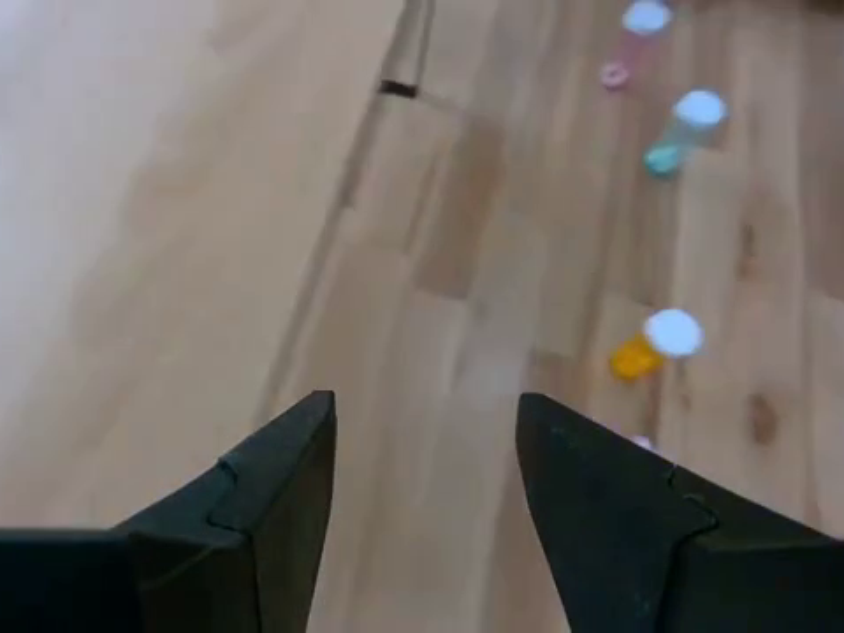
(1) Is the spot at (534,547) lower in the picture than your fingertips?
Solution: yes
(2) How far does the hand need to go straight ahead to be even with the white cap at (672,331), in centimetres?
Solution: 19.1 centimetres
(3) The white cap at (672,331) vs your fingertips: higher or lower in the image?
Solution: higher
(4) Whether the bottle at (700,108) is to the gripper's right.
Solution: yes
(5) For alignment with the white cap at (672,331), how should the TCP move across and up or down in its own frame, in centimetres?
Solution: right: 14.4 centimetres; down: 5.4 centimetres
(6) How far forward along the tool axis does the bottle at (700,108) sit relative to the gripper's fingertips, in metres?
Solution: 0.293 metres
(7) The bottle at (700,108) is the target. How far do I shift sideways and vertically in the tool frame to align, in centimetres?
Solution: right: 19.2 centimetres; up: 6.1 centimetres
